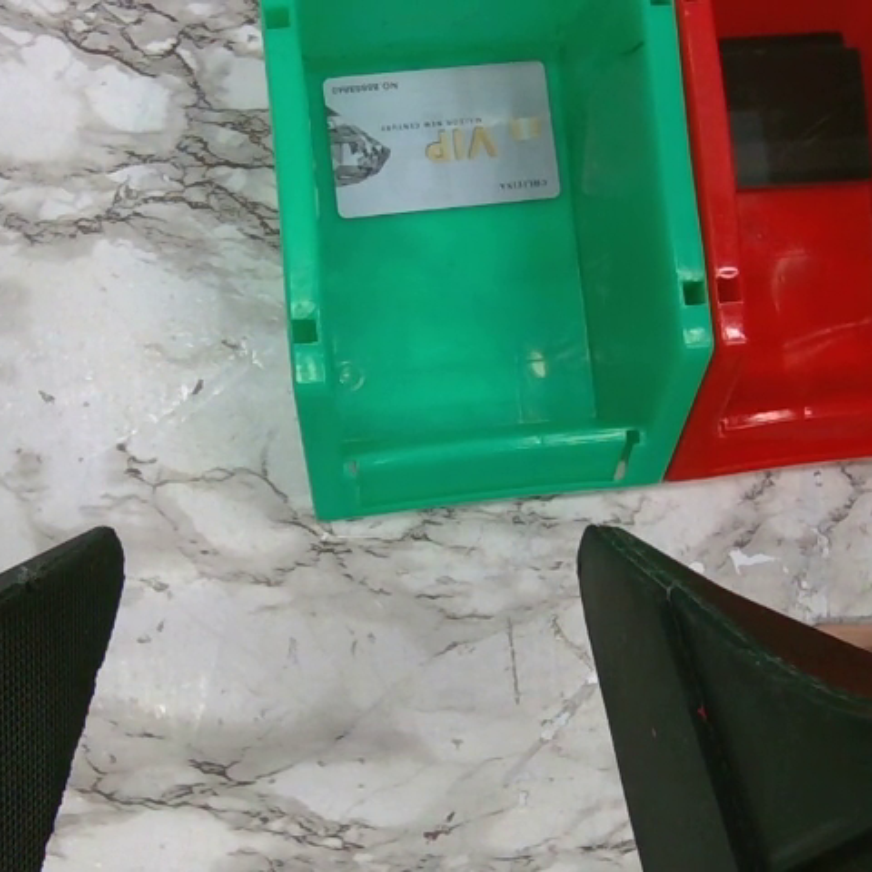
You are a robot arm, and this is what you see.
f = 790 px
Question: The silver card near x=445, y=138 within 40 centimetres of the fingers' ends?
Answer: yes

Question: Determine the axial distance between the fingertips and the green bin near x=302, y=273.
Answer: That'd be 9.0 centimetres.

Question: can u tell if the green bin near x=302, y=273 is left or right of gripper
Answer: I'm going with left.

